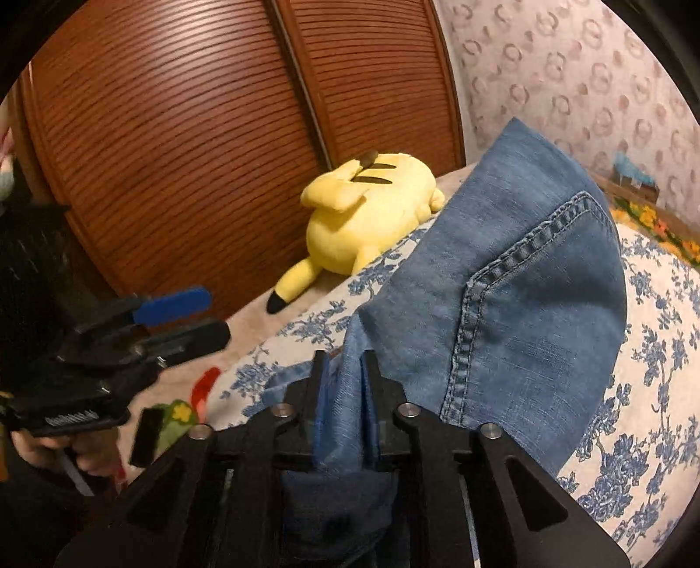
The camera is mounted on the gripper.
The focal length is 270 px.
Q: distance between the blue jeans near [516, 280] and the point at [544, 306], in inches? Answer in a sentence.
The distance from the blue jeans near [516, 280] to the point at [544, 306] is 0.8 in.
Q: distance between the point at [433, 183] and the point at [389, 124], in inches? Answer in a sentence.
The distance from the point at [433, 183] to the point at [389, 124] is 12.4 in.
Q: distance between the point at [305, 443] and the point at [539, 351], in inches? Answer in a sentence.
The distance from the point at [305, 443] to the point at [539, 351] is 4.0 in.
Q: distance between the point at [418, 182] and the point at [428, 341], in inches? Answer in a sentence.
The distance from the point at [418, 182] to the point at [428, 341] is 23.0 in.
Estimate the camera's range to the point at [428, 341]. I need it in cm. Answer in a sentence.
Measured from the camera, the point at [428, 341] is 11.4 cm away.
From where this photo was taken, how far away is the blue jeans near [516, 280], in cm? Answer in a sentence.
From the lens, the blue jeans near [516, 280] is about 10.0 cm away.
